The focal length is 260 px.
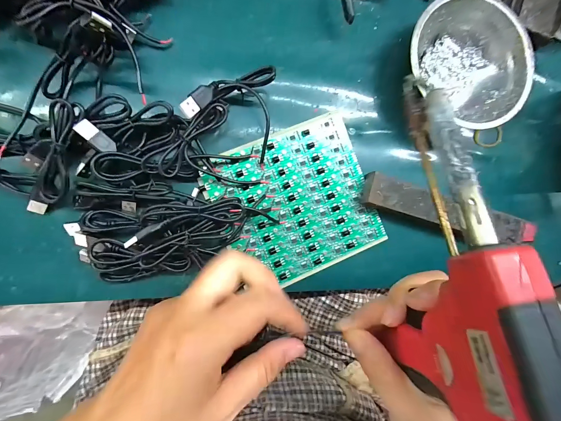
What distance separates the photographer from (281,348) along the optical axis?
0.163m

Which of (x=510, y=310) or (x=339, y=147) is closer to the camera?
(x=510, y=310)

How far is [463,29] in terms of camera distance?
0.273 meters

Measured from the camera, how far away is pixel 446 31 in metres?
0.275

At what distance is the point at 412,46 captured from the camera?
0.238 metres

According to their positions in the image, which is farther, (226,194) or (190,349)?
(226,194)

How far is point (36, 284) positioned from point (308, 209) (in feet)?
0.813

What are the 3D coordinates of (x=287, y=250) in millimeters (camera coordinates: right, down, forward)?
(7, 39, 259)

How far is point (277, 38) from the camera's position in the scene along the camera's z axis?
0.258m

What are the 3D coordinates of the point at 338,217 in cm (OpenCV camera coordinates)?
(5.9, 0.7, 26.7)

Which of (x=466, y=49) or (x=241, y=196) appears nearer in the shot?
(x=241, y=196)

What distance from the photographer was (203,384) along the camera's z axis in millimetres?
132

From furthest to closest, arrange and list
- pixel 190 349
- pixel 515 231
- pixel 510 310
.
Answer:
pixel 515 231 > pixel 190 349 > pixel 510 310

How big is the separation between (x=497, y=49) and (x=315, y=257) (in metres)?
0.285

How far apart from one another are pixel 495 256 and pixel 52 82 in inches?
13.05

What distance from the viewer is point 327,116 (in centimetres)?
26.5

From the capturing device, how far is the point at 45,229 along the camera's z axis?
228 mm

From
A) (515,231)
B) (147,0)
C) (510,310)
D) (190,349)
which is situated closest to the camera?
(510,310)

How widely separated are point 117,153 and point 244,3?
188 millimetres

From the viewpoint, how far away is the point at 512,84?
0.265m

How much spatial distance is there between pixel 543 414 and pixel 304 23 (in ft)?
1.038

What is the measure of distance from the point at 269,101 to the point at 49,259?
0.242 m

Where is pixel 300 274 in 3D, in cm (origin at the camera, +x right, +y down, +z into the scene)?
(2.0, 6.3, 26.1)
